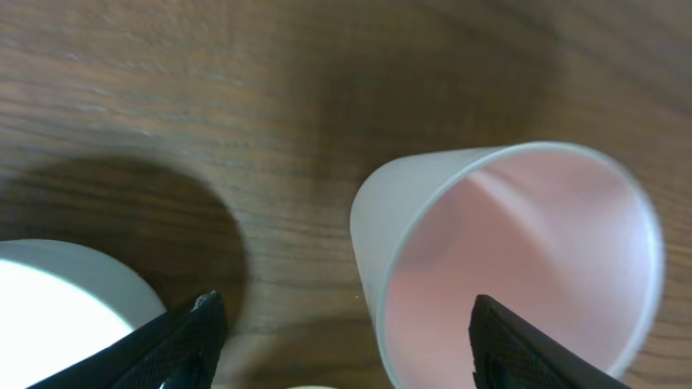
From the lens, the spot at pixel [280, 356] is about 7 inches away.
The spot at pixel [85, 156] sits 5 inches from the camera.
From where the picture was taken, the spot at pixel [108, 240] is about 6 inches away.
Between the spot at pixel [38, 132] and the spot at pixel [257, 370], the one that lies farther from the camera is the spot at pixel [257, 370].
